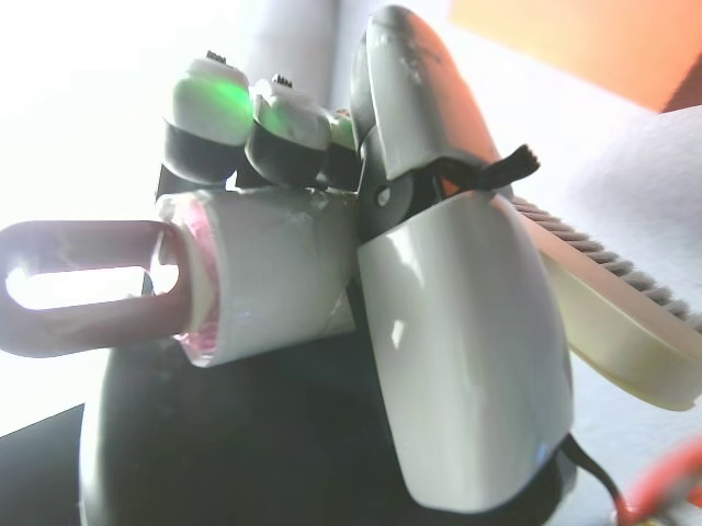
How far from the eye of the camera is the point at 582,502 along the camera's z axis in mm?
303
